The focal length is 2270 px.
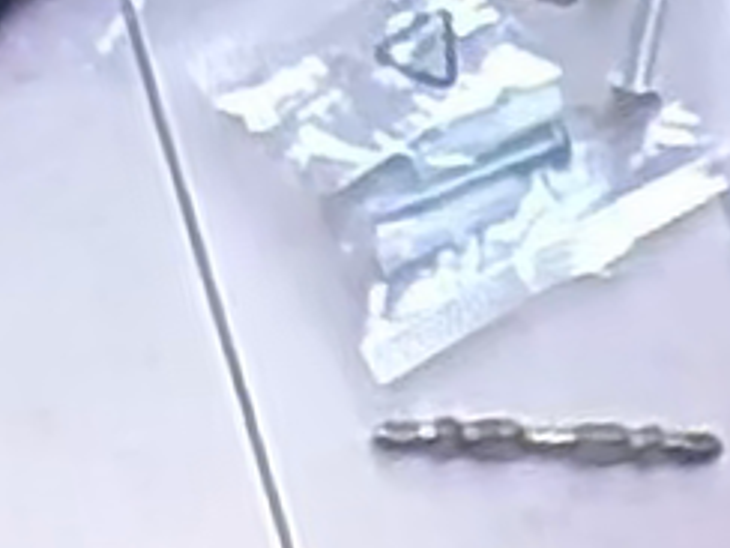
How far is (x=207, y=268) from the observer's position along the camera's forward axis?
0.410 meters

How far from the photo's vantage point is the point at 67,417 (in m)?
0.413

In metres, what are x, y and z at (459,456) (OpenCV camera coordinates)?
(0.017, 0.033, 0.419)

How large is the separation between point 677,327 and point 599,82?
1.86 inches

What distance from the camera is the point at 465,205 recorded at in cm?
40.6

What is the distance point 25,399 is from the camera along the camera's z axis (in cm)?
41.2

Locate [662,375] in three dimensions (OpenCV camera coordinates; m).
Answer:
(0.054, 0.018, 0.419)

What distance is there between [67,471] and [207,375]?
31 mm

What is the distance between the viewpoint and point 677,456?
42.4 centimetres

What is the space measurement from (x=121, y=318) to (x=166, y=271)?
12 millimetres

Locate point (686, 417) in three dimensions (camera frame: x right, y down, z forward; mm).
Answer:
(58, 26, 422)

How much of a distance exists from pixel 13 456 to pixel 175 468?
0.097 ft

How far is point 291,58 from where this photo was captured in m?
0.397

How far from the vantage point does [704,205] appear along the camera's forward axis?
1.367 feet

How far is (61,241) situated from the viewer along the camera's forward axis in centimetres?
40.7

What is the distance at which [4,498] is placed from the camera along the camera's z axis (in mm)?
413
